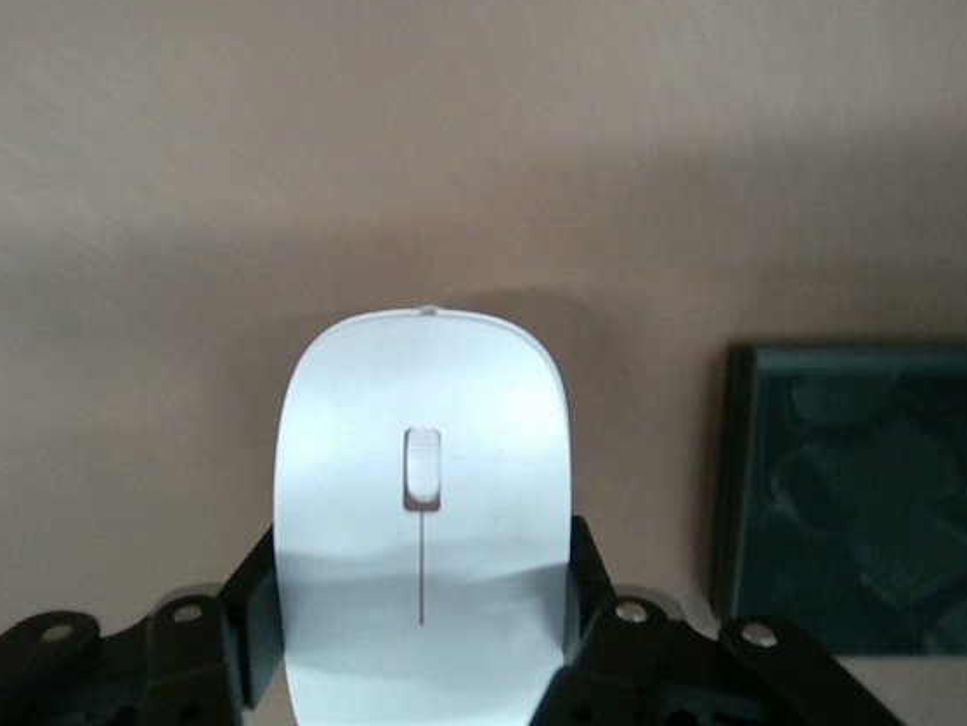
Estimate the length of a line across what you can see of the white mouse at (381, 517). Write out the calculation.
Real size ~ 5.4 cm
Edges: (274, 517), (569, 517)
Size in the image = 569 - 274 = 295 px
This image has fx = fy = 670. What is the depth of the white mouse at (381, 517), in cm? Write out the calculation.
Depth = focal length * real size / size in the image = 670 * 5.4 / 295 = 12.3 cm
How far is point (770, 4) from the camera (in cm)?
15.5
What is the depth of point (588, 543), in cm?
14.2
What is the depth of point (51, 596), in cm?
18.3
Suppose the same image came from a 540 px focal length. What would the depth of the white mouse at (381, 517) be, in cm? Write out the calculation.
Depth = focal length * real size / size in the image = 540 * 5.4 / 295 = 9.9 cm
